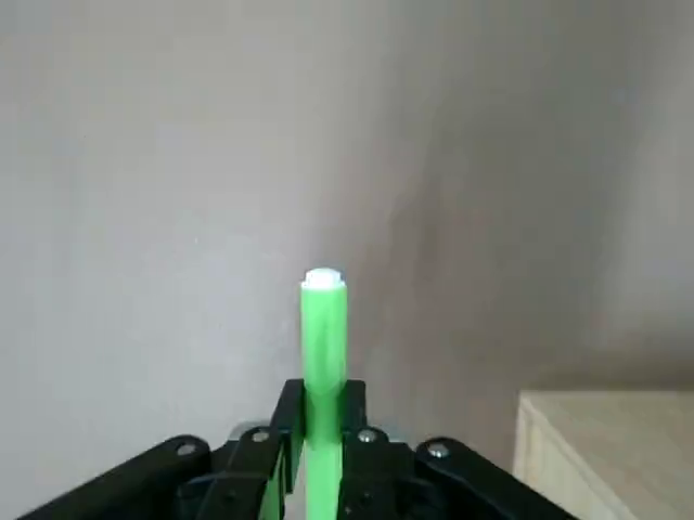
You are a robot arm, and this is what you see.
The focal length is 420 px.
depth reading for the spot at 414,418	0.349 meters
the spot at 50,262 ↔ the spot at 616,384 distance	0.468 meters
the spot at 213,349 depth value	0.339 meters
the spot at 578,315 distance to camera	0.336 meters
